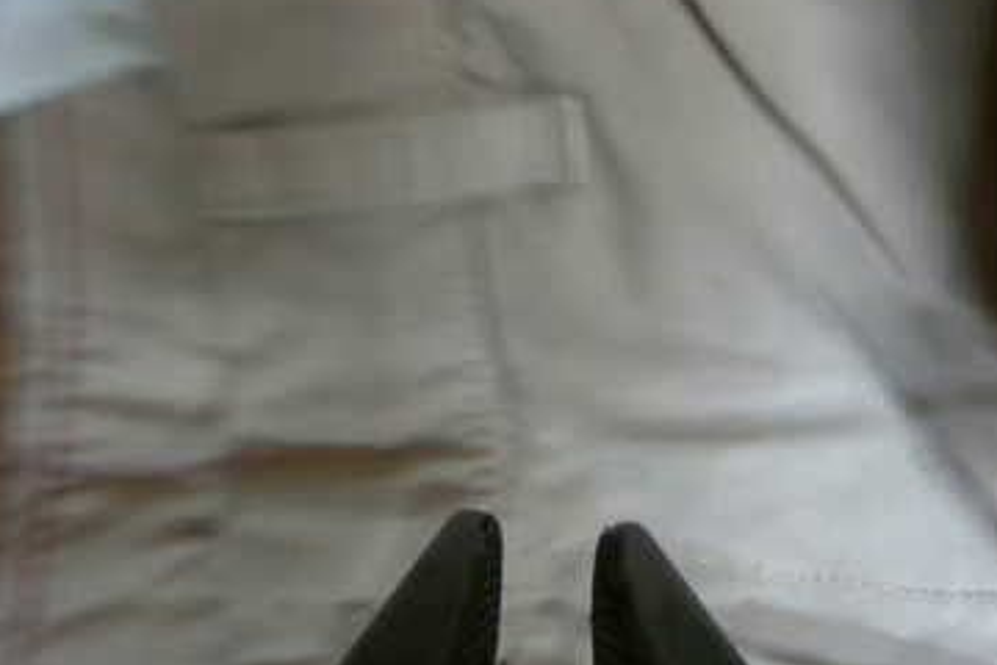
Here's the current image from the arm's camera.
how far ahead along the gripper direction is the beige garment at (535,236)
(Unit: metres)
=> Only counting the approach direction, the beige garment at (535,236) is forward of the fingertip plane by 0.057 m.
